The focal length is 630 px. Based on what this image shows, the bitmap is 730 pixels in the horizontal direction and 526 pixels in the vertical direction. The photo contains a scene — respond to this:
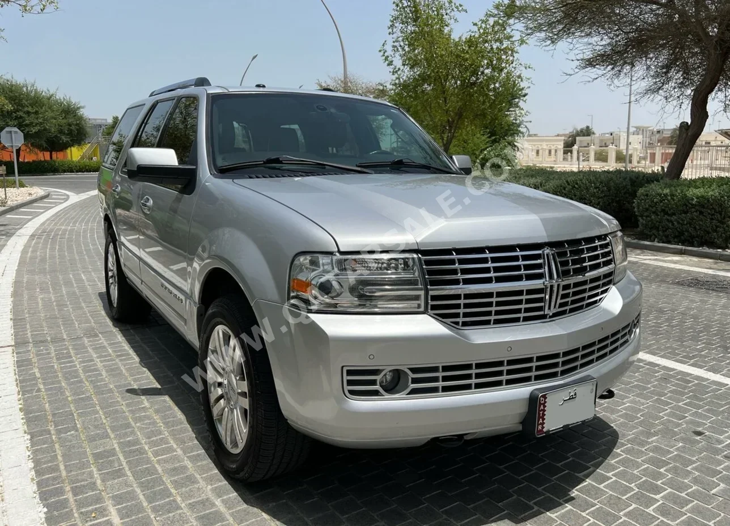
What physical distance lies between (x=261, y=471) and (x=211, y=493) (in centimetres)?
35

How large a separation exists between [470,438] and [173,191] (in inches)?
90.5

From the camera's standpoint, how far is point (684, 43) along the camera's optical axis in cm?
1392

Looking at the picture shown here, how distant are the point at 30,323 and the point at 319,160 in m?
4.05

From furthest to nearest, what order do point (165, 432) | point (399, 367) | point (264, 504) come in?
point (165, 432), point (264, 504), point (399, 367)

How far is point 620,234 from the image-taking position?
339 cm

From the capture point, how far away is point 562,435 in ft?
12.2

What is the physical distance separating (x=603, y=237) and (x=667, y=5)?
12229 millimetres

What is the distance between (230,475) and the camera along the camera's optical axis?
3.05 metres

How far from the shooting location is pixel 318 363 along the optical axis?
243 cm

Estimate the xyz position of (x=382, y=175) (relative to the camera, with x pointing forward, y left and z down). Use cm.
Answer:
(362, -10, -50)

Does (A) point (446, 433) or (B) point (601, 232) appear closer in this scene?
(A) point (446, 433)

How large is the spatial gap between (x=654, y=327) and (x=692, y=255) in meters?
5.64

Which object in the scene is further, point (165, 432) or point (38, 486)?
point (165, 432)

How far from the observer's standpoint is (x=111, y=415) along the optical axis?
396cm

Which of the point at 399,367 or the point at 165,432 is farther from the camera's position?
the point at 165,432

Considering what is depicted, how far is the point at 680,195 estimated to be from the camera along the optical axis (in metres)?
11.4

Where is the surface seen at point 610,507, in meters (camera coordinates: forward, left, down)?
(2.92, -1.13, 1.13)

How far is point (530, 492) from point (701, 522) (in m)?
0.74

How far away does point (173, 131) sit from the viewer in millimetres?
4312

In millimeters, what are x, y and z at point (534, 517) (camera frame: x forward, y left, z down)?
(2834, -756, 1138)

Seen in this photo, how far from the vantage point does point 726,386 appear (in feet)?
14.9

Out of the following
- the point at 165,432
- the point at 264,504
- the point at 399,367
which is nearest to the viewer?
the point at 399,367
